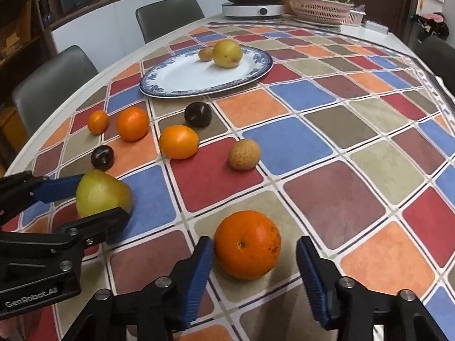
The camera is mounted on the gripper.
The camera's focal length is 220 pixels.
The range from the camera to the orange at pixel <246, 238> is 11.4 centimetres.
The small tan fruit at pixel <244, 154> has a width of 2.6 centimetres.
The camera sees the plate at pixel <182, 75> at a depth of 31.1 centimetres.
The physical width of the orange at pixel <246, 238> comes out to 3.8 centimetres.
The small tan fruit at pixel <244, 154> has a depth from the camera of 17.0 centimetres.
